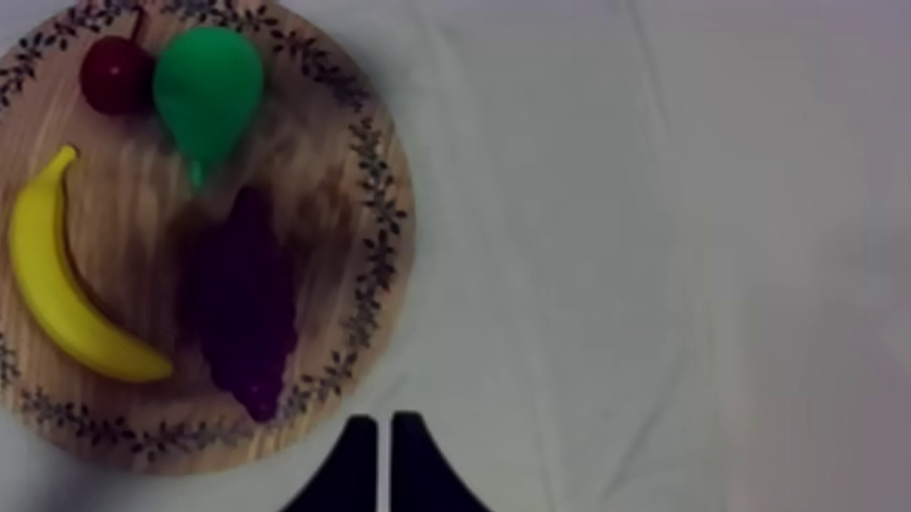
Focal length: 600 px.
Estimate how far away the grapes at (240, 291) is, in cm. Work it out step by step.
Physical size ≈ 11.8 cm
Edges: (240, 192), (240, 402)
Size in pixels = 402 - 192 = 210 px
Distance from the camera = focal length · physical size / size in pixels = 600 · 11.8 / 210 = 33.7 cm
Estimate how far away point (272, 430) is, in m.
0.357
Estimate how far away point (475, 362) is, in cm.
41.0
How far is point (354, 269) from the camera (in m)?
0.372
